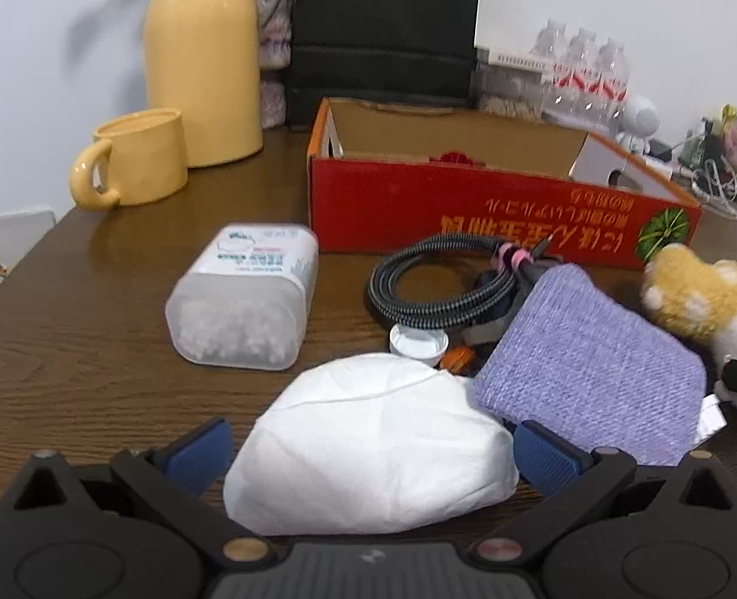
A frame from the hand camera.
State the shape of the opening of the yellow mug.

Round

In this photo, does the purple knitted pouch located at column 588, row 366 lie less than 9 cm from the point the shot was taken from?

Nope.

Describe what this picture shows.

A gripper's two jaws are on either side of a white cloth-like item on a dark wooden table, with a purple woven item, a coiled dark cable, a translucent container, a yellow mug and an open red box nearby.

